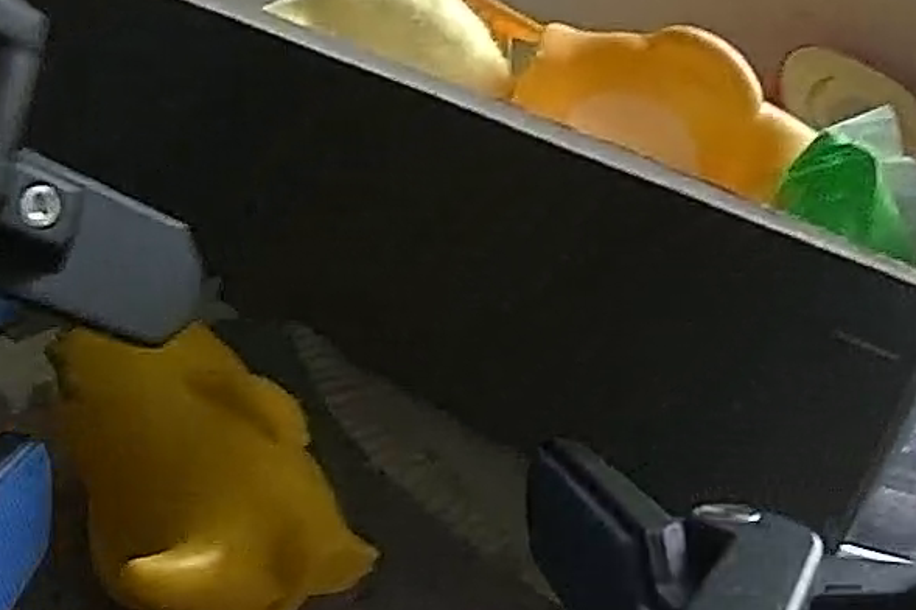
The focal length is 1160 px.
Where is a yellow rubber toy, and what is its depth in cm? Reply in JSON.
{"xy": [204, 501], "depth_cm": 16.6}
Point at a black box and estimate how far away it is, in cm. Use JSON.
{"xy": [601, 299], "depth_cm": 19.3}
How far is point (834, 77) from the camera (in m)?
0.297
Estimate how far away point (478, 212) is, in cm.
20.3
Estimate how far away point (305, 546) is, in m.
0.167
